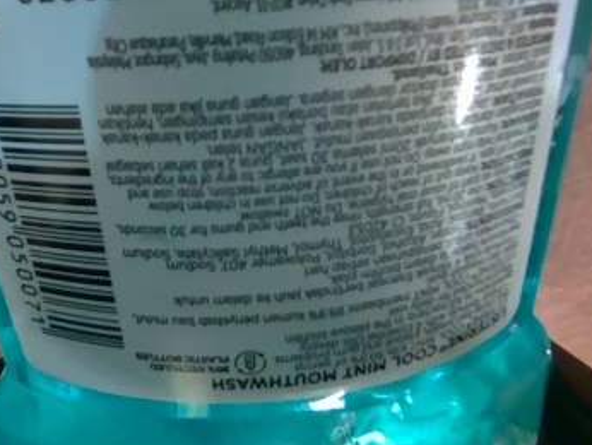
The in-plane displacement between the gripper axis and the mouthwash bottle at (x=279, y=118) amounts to 0.003 meters to the right and 0.053 meters up.
